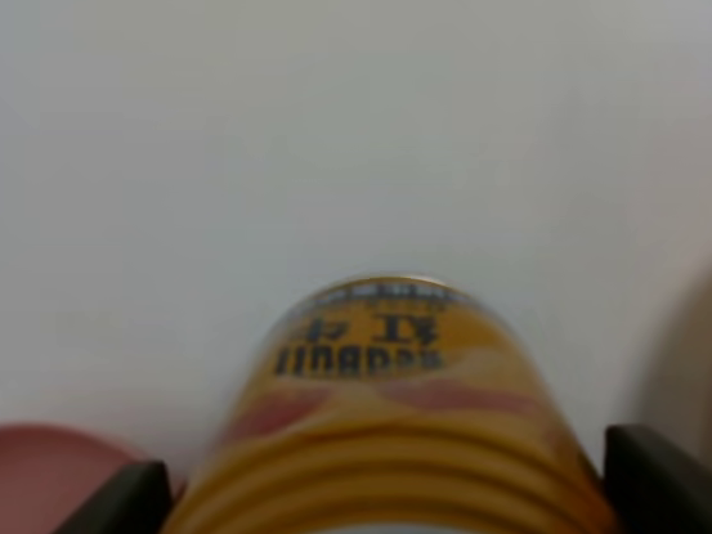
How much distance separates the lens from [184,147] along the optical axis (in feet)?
0.678

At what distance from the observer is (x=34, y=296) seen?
0.219m

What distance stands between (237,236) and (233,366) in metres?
0.034

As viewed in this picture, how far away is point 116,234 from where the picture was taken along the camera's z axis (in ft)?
0.697

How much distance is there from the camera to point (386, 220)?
0.197 metres

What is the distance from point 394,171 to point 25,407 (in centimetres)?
12.2

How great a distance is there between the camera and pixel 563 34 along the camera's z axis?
7.28 inches

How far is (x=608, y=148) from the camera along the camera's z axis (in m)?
0.184

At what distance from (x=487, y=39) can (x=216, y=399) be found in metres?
0.115

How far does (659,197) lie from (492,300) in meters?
0.045

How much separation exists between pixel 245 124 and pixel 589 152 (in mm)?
86

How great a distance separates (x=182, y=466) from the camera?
0.212 metres

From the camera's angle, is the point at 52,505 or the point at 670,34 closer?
the point at 670,34

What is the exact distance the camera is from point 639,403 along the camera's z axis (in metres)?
0.186

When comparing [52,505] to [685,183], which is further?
[52,505]

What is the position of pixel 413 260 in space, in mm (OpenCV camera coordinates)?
(15, -2, 196)

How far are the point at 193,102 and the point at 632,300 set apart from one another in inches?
4.75

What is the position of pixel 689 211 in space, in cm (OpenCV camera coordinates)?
(7.7, -1.3, 18.2)

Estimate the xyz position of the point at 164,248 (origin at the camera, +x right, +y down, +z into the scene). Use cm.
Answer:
(-5.1, -0.5, 21.0)

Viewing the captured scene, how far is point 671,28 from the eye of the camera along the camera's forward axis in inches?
7.08
